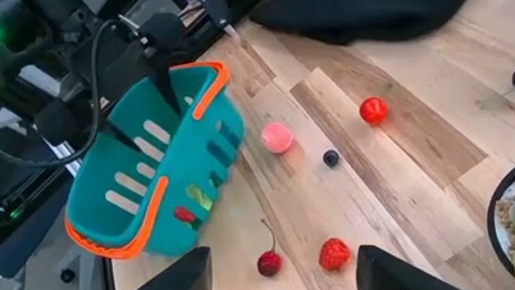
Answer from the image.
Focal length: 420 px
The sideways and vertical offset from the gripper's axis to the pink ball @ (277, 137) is 0.7 inches to the right and 1.8 inches down.
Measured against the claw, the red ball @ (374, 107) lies right.
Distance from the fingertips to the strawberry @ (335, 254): 9.7 inches.
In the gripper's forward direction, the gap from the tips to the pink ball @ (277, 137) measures 13.5 inches.
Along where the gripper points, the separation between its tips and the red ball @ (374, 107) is 11.8 inches.
